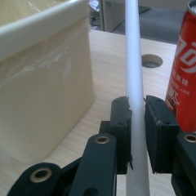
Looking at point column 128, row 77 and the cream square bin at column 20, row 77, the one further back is the cream square bin at column 20, row 77.
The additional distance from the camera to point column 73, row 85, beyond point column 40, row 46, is 0.06 meters.
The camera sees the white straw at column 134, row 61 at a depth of 0.12 meters.
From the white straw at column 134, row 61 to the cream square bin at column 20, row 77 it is 0.09 meters.
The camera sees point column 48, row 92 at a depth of 0.18 meters.
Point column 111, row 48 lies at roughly 0.39 meters from the camera.
